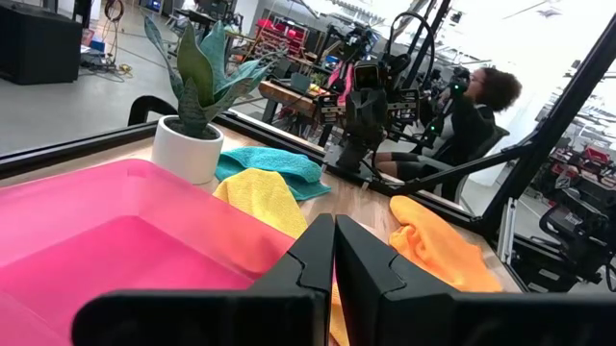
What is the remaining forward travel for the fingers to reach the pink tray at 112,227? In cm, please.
About 20 centimeters.
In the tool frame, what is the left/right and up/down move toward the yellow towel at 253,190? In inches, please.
Move the gripper 3 inches left and 4 inches down.
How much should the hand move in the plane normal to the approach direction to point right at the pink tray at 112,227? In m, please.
The sideways and vertical offset from the gripper's axis to the pink tray at 112,227 is 0.22 meters left and 0.11 meters down.
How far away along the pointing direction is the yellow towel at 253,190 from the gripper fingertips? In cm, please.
I'd say 26 centimeters.
